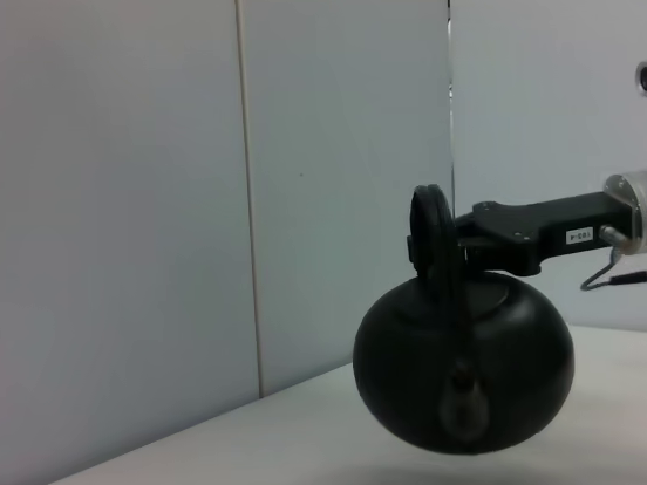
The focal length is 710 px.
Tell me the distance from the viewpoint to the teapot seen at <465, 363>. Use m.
Somewhere near 0.37 meters.
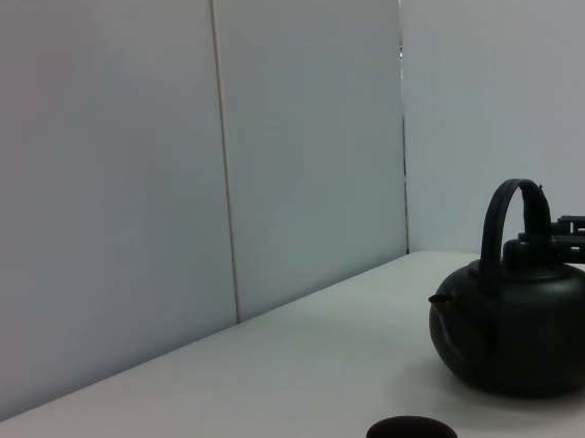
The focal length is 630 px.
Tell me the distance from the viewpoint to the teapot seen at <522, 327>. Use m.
Somewhere near 0.44 meters.
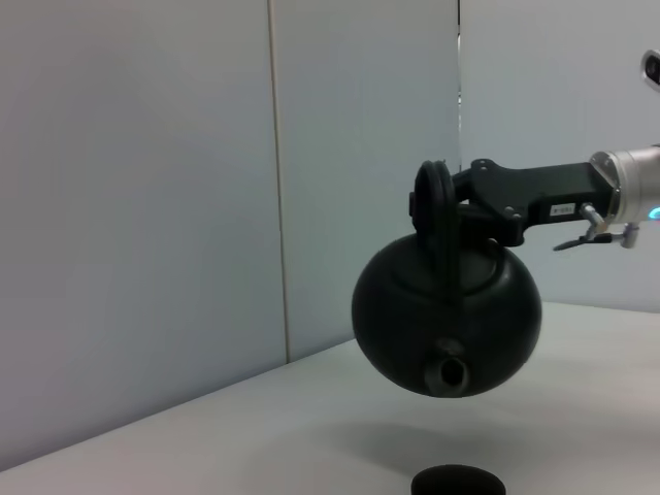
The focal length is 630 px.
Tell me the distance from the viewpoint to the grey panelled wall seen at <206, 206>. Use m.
Somewhere near 0.59 meters.
